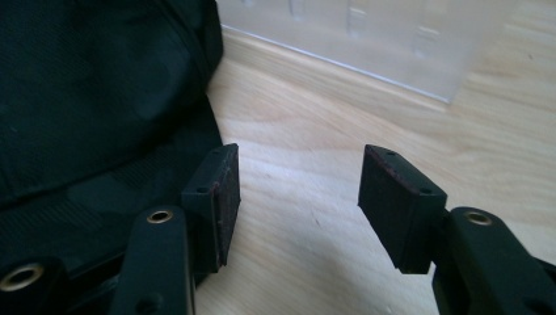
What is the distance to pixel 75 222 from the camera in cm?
13.0

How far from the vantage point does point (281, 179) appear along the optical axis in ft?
0.520

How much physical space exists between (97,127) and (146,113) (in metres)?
0.023

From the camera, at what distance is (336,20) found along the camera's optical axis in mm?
173

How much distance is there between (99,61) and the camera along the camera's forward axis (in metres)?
0.140

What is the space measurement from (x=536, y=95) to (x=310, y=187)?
0.153 meters

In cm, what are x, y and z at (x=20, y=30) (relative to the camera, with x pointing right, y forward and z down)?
(-11.4, 12.6, -5.6)

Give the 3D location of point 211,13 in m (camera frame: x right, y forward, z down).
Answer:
(-0.041, 0.176, -0.089)

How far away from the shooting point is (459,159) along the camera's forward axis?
157 mm

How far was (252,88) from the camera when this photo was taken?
0.193m

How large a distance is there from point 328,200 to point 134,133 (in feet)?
0.347

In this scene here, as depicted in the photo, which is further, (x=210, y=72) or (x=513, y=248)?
(x=210, y=72)

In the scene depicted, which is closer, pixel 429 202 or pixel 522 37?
pixel 429 202

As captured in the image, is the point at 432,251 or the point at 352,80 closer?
the point at 432,251

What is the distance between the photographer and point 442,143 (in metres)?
0.162

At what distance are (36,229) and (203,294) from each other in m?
0.079

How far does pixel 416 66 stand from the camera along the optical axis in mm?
170

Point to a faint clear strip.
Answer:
(367, 40)
